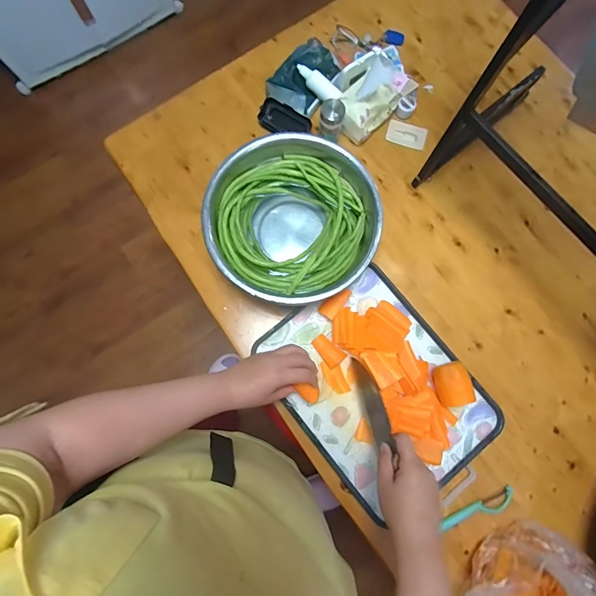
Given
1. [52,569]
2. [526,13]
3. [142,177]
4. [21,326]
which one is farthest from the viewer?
[21,326]

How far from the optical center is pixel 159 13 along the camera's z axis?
1.525 meters

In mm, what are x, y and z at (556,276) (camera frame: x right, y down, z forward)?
(495, -42, 673)

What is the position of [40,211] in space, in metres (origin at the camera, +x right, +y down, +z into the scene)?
(-1.048, -0.351, 1.432)

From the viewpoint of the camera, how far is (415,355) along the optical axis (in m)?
0.620

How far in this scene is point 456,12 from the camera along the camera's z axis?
0.769 metres

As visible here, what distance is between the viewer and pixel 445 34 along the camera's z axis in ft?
2.496

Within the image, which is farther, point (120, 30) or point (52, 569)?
point (120, 30)

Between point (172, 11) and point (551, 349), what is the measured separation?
1925 millimetres

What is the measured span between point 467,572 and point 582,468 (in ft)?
0.875

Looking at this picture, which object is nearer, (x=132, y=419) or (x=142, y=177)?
(x=132, y=419)

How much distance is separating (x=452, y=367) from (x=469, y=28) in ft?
2.407

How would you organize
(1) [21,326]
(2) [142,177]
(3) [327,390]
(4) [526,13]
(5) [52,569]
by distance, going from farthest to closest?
(1) [21,326], (2) [142,177], (3) [327,390], (4) [526,13], (5) [52,569]

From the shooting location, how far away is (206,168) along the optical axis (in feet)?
2.273

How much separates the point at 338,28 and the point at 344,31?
16 mm

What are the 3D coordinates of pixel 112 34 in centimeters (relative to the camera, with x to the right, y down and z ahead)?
(-78.8, -111.8, 149.4)

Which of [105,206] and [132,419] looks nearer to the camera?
[132,419]

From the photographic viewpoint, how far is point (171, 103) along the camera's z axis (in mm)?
715

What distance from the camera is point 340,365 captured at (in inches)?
24.42

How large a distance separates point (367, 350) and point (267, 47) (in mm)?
661

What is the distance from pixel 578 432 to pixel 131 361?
1.395m

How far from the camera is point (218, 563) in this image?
24.9cm

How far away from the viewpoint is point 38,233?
4.637 feet
